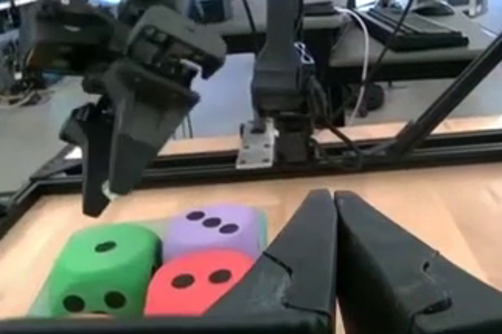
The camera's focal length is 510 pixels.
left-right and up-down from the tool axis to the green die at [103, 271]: left 15.3 cm / down 18.9 cm
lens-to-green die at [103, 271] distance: 39.2 cm
